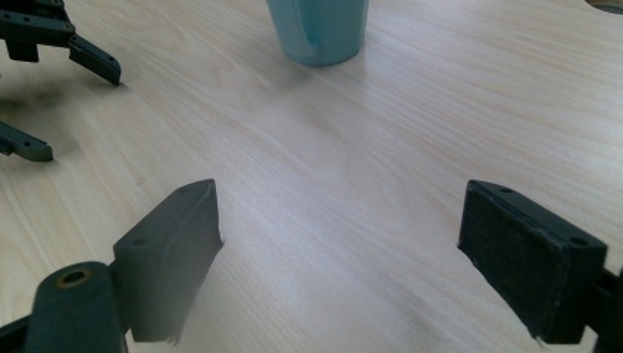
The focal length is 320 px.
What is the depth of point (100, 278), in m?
0.060
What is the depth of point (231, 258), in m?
0.166
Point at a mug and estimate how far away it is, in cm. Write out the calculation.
Pixel: (319, 25)
Edge pixels: (276, 33), (363, 33)
Size in the image = 363 - 276 = 87 px
True size ≈ 6.5 cm
Depth = focal length × true size / size in the image = 320 × 6.5 / 87 = 23.9 cm
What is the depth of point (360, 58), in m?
0.252
